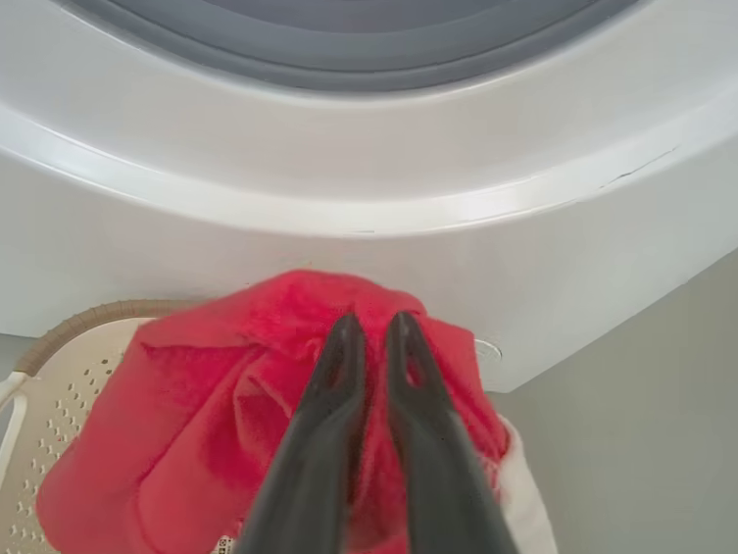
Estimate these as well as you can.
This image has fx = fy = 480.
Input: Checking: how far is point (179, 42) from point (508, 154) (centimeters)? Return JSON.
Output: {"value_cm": 16.0}
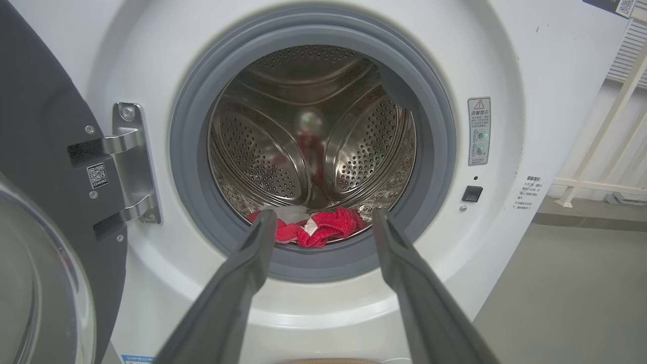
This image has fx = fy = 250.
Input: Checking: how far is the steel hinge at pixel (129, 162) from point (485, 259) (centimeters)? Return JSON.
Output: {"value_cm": 46.2}
